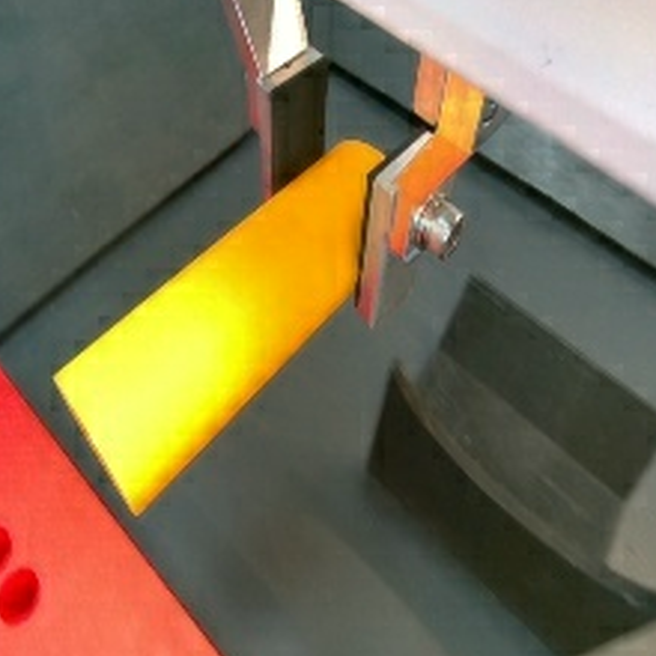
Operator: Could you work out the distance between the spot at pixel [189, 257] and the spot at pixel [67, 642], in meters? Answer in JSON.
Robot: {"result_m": 0.202}
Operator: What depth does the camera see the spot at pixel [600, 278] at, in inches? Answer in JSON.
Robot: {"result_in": 13.6}
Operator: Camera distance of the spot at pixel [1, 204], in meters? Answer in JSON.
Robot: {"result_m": 0.276}
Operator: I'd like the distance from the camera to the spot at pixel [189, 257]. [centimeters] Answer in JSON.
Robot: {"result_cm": 32.5}
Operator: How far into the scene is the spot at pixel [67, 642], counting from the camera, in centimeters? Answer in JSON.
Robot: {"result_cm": 16.6}
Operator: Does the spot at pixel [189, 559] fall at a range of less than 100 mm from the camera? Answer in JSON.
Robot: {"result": false}
